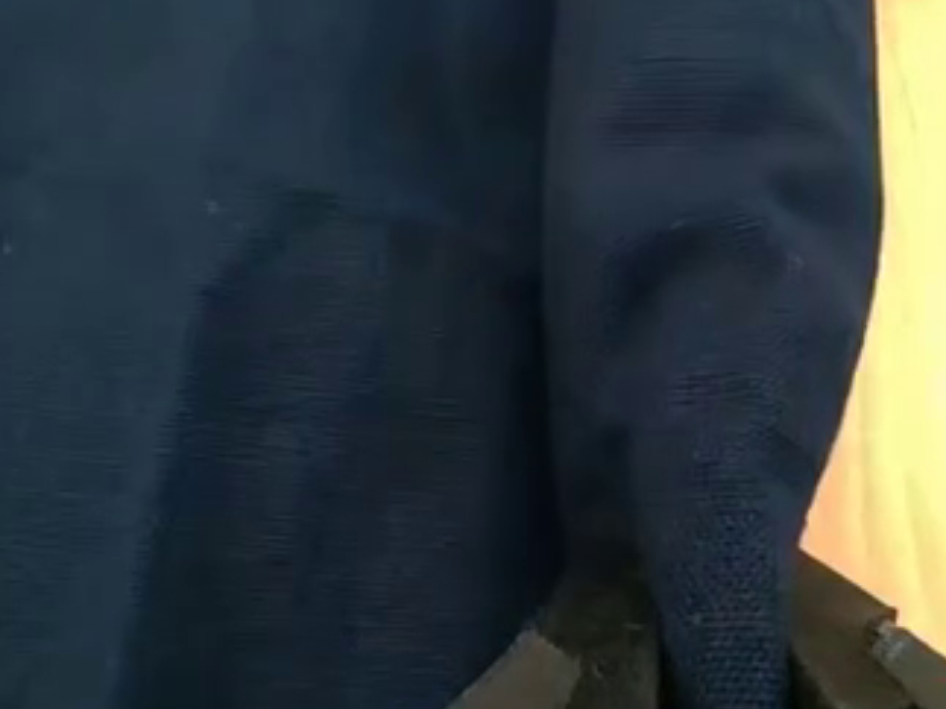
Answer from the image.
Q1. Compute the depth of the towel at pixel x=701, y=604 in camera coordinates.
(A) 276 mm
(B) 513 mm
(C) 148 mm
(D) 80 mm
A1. (D)

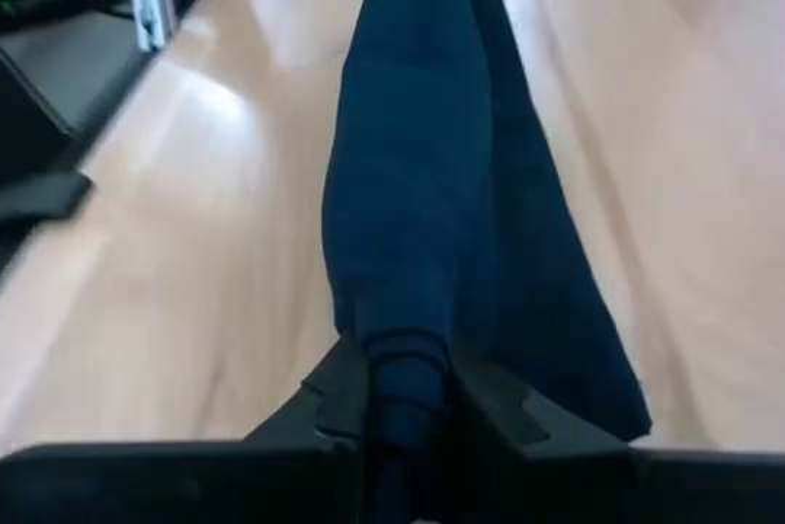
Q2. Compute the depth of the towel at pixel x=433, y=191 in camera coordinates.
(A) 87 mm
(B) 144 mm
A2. (B)

